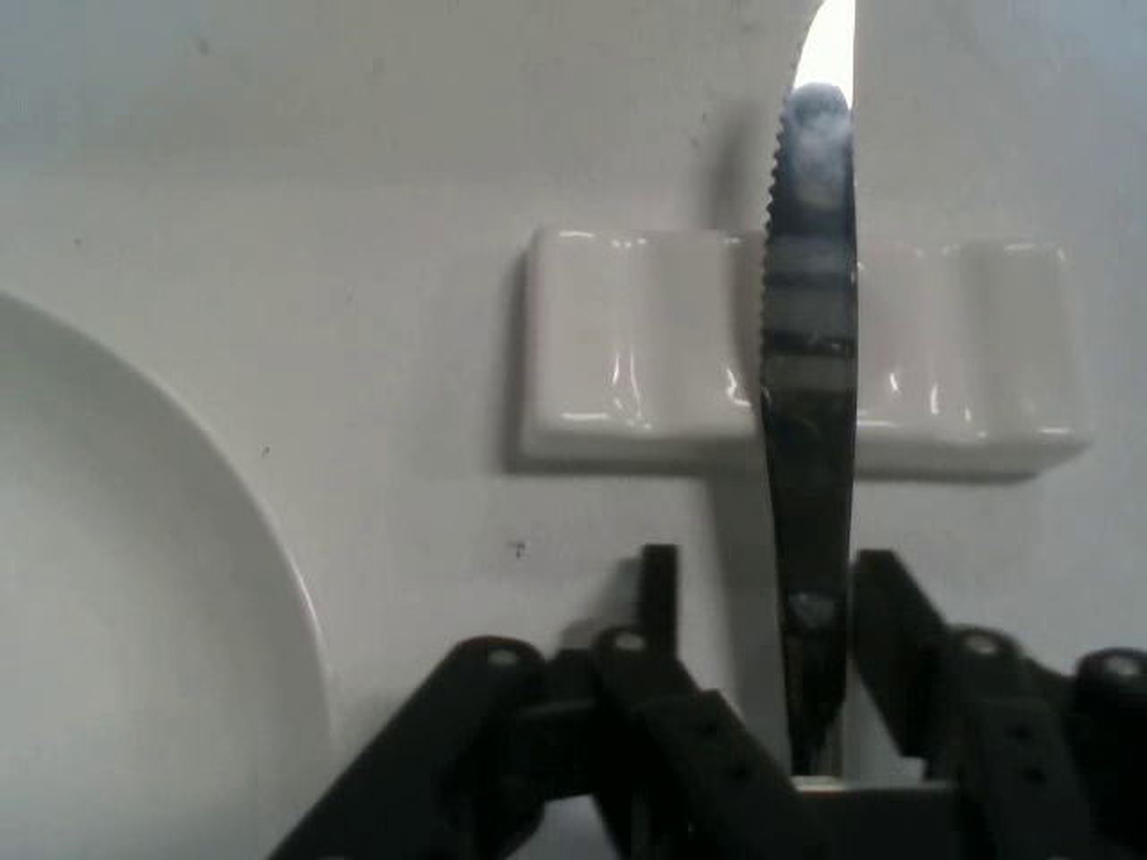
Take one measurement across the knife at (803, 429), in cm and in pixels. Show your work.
Actual span ≈ 1.6 cm
Edges: (764, 429), (855, 429)
Span in pixels = 855 − 764 = 91 px
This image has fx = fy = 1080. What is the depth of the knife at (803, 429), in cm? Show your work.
Depth = focal length × actual span ÷ span in pixels = 1080 × 1.6 ÷ 91 = 19.0 cm
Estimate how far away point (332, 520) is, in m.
0.21
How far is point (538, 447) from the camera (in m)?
0.21
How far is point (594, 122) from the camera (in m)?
0.23
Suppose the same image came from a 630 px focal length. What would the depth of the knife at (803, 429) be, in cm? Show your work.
Depth = focal length × actual span ÷ span in pixels = 630 × 1.6 ÷ 91 = 11.1 cm
